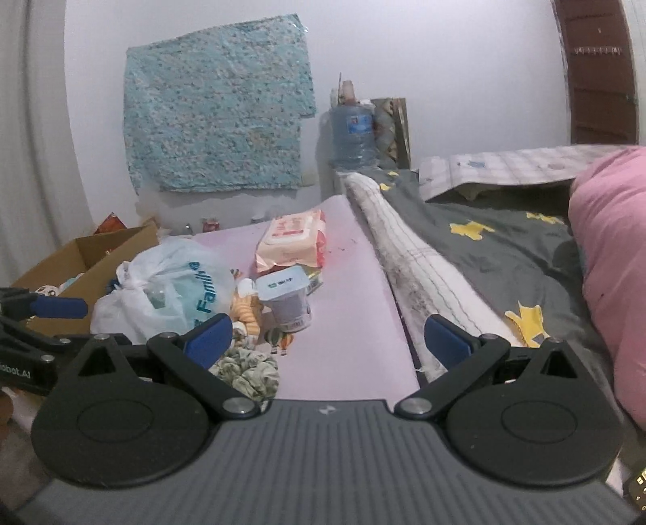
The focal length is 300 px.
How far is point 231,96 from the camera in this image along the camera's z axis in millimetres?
1706

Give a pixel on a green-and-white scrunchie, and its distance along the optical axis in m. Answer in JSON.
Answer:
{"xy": [246, 372], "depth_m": 0.274}

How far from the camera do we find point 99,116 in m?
1.43

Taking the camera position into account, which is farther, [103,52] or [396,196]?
[103,52]

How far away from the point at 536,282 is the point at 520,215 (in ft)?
0.77

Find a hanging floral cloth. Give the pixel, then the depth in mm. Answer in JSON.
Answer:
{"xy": [218, 125], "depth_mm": 1768}

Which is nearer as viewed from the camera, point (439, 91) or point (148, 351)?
point (148, 351)

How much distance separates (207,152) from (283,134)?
0.52 metres

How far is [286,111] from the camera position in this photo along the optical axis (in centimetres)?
177.3

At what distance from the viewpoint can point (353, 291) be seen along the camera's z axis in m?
0.43

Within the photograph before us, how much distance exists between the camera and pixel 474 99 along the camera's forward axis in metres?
1.76

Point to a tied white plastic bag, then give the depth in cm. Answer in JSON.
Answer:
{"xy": [166, 291], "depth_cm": 33.4}

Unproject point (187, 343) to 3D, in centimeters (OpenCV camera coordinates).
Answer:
(-4.5, 3.0, 8.8)

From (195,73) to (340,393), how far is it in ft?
6.78

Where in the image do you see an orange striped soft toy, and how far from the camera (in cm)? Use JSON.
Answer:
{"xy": [244, 309], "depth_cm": 36.4}

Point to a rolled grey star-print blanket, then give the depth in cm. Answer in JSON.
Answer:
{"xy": [464, 250], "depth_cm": 42.9}

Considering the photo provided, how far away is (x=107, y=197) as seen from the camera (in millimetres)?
1533

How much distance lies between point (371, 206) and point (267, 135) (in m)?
1.46

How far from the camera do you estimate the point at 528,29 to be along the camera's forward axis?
1.52 metres

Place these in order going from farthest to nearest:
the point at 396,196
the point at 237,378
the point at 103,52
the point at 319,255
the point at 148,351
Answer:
the point at 103,52, the point at 396,196, the point at 319,255, the point at 237,378, the point at 148,351

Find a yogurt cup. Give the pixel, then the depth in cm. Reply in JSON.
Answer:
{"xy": [287, 301], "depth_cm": 35.5}

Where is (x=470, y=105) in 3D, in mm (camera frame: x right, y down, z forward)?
(1000, -1004, 1778)

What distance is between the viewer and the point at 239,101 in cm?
172.3
